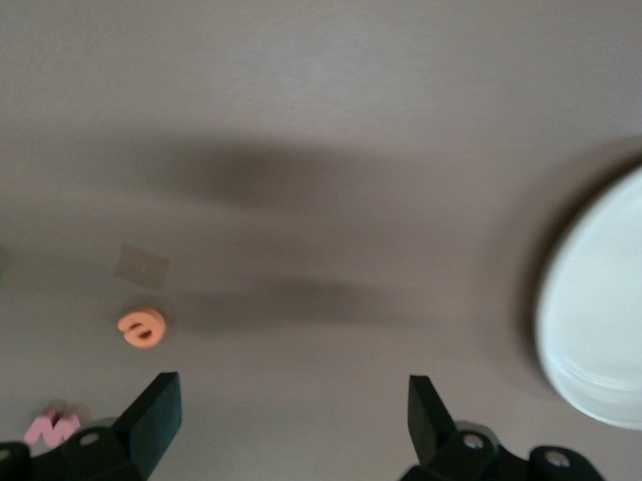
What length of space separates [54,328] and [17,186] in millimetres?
91

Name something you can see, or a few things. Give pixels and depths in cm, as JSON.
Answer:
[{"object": "beige plate", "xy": [602, 330], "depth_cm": 26.4}]

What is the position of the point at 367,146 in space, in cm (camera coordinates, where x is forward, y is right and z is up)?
(22.4, 2.5, 5.5)

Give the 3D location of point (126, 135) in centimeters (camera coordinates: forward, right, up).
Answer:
(21.4, -10.9, 5.9)

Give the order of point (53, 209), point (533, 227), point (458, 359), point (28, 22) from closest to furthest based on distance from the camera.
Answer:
point (28, 22), point (53, 209), point (533, 227), point (458, 359)

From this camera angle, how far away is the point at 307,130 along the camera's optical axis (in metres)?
0.220

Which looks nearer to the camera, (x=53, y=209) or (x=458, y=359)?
(x=53, y=209)

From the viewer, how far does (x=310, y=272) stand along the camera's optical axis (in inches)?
9.66

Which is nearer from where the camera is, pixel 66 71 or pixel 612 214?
pixel 66 71

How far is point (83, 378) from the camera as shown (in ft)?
0.849

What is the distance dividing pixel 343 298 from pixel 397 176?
0.276 feet

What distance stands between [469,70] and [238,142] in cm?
13.6

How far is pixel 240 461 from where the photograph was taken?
0.287 m

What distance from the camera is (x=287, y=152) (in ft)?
0.730

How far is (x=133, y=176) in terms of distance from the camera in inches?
8.71

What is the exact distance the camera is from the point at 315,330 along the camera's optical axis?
25.8 centimetres

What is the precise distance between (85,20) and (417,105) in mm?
180

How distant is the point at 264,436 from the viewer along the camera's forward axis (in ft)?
0.924
